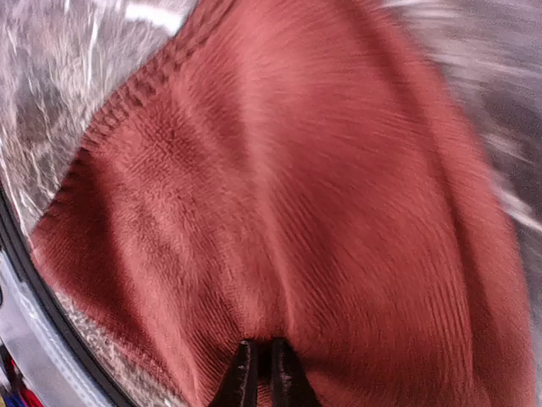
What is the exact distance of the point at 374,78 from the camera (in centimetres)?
6.5

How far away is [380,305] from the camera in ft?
0.241

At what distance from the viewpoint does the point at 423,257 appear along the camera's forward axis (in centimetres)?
6.7

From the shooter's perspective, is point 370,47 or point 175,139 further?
point 175,139

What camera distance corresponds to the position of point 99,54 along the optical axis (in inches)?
4.12

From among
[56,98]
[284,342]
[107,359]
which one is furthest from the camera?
[107,359]

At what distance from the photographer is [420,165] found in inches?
2.52

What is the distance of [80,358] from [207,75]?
0.782ft

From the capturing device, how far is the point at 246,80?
0.079 meters

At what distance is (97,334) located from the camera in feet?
0.510

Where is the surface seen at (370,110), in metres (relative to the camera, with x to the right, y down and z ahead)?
(0.027, -0.023, 0.067)

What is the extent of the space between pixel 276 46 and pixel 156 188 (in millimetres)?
64

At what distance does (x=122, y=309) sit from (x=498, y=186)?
0.516 ft

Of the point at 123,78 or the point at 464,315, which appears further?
the point at 123,78

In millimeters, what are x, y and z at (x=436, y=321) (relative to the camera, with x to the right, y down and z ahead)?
(49, 33, 67)

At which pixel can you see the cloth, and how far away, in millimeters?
[296, 186], 78 millimeters

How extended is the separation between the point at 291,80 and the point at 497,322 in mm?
89

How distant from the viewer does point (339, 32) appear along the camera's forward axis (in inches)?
2.57
